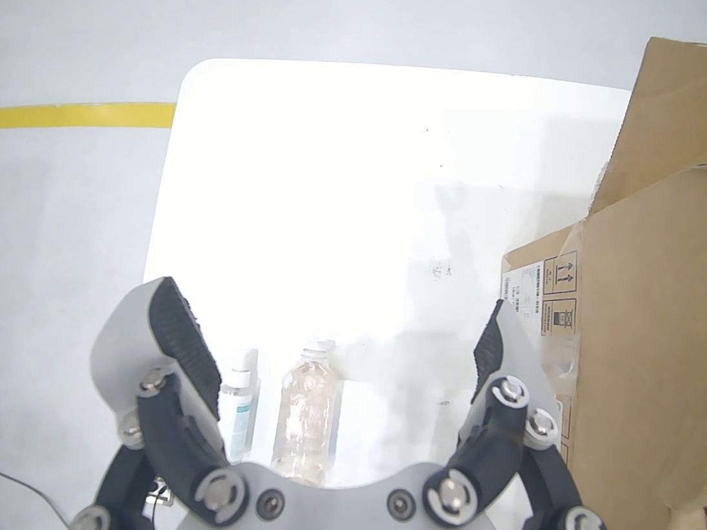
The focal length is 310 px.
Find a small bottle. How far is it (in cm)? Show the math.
Position in the image: (309, 387)
Edges: (280, 408), (333, 414)
Span in pixels = √((333 - 280)² + (414 - 408)²) = 53 px
True span ≈ 6.4 cm
Distance from the camera = focal length × true span / span in pixels = 310 × 6.4 / 53 = 37.4 cm
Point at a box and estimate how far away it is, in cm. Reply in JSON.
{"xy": [636, 309], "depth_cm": 17.1}
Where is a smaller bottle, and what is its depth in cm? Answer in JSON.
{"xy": [235, 391], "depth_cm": 38.3}
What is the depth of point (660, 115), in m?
0.18
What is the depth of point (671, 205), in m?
0.15
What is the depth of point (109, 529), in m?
0.07
